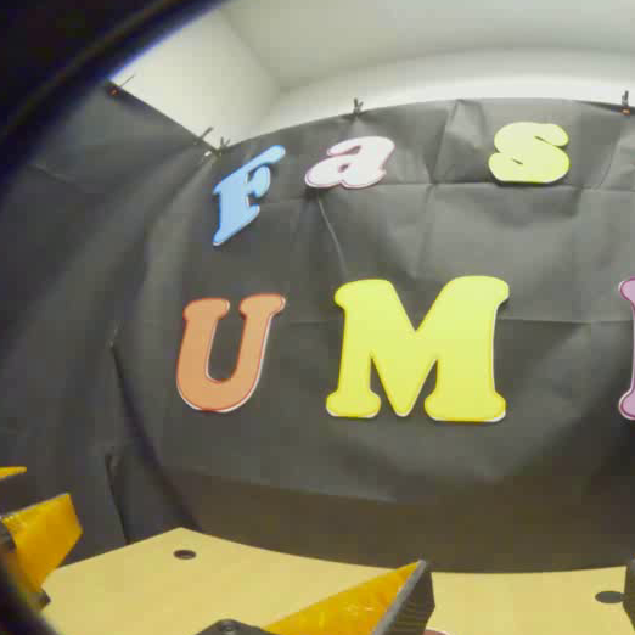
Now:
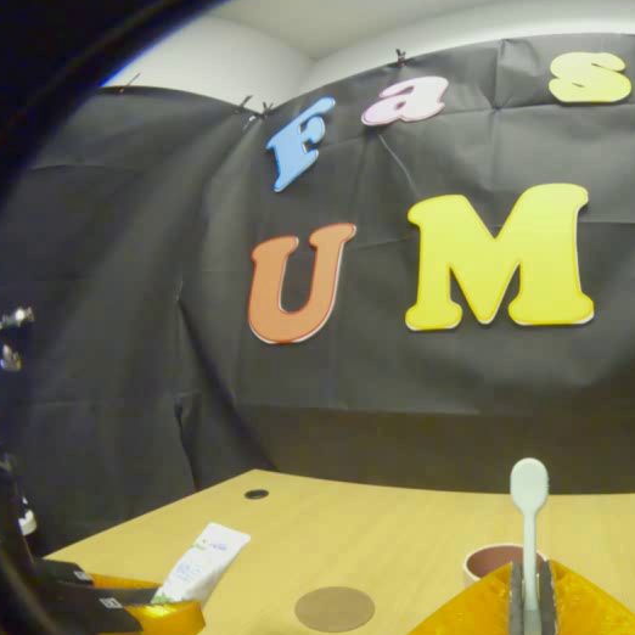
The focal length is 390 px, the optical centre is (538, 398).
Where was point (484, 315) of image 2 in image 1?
[401, 408]
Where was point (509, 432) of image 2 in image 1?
[422, 519]
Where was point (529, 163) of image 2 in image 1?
[457, 249]
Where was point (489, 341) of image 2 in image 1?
[405, 433]
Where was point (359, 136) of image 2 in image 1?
[300, 197]
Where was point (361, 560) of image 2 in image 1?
hidden
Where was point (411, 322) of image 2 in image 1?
[332, 408]
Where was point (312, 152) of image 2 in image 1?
[253, 207]
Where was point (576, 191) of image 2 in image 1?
[497, 285]
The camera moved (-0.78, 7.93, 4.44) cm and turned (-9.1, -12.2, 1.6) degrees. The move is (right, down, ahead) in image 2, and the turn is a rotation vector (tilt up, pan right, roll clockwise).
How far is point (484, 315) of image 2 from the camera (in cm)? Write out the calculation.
In image 1: (401, 408)
Lens distortion: too large to triangulate
Estimated depth ≈ 70.5 cm
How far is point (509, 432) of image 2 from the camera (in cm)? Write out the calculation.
In image 1: (422, 519)
Lens distortion: too large to triangulate
Estimated depth ≈ 72.4 cm
